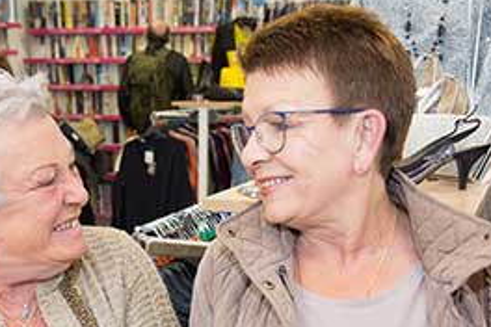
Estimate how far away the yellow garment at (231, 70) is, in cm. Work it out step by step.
Edge pixels: (233, 50), (230, 89)
Real span ≈ 24.9 cm
Apparent span = sqrt((233 - 230)^2 + (89 - 50)^2) = 39 px
Focal length ≈ 760 px
Depth = focal length * real span / apparent span = 760 * 24.9 / 39 = 485.2 cm
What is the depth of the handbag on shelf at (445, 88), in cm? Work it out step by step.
Edge pixels: (437, 56), (437, 113)
Real span ≈ 14.0 cm
Apparent span = 113 - 56 = 57 px
Depth = focal length * real span / apparent span = 760 * 14.0 / 57 = 186.7 cm
